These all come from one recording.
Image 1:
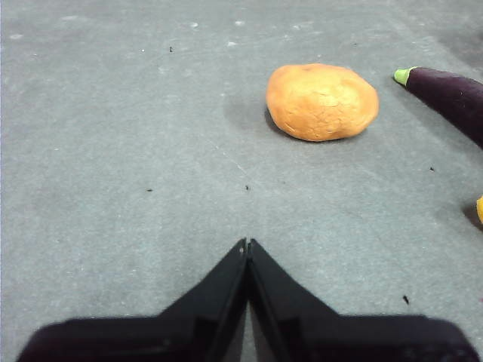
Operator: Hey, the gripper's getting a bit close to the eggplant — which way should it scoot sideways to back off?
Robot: Left
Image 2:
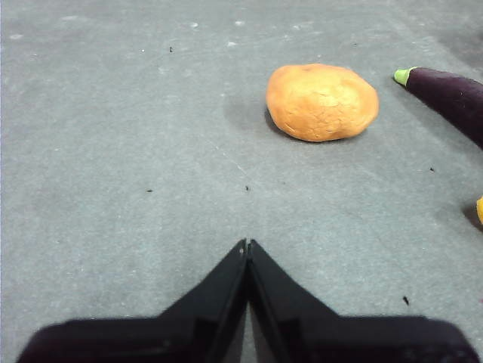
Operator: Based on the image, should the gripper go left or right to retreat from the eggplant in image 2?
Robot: Left
